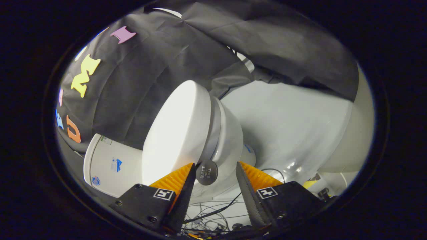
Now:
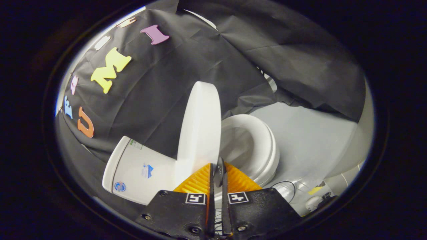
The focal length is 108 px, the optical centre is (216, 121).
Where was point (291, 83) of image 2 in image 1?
[264, 57]
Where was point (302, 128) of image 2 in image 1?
[282, 107]
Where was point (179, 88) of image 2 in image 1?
[147, 79]
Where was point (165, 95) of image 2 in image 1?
[134, 88]
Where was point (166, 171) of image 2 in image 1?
[134, 163]
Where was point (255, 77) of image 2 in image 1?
[226, 57]
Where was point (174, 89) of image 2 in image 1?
[142, 80]
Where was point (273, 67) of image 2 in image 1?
[240, 43]
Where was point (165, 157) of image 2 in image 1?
[133, 150]
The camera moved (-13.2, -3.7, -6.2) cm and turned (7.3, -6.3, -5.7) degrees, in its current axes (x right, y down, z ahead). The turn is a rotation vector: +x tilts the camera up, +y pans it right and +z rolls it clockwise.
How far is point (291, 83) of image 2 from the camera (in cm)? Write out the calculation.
In image 1: (264, 57)
Lens distortion: too large to triangulate
Depth ≈ 51.6 cm
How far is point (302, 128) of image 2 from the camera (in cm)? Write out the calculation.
In image 1: (282, 107)
Lens distortion: too large to triangulate
Depth ≈ 49.3 cm
